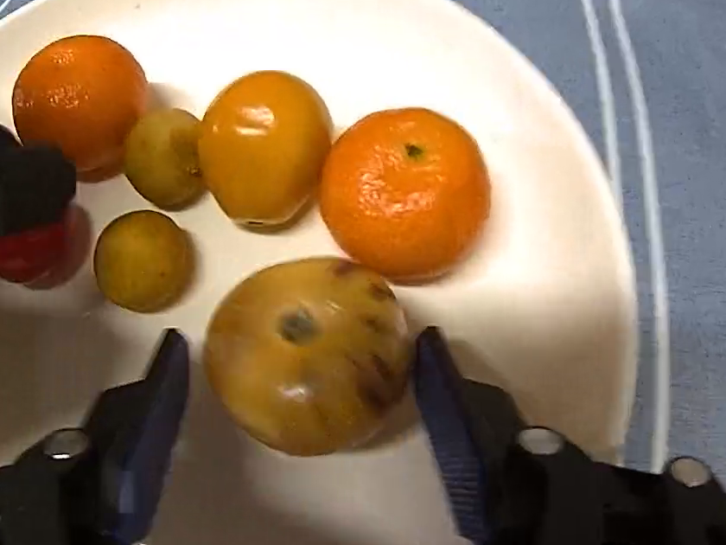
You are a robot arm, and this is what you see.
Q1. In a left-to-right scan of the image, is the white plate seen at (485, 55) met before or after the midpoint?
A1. after

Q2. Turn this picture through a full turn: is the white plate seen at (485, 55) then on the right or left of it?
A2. right

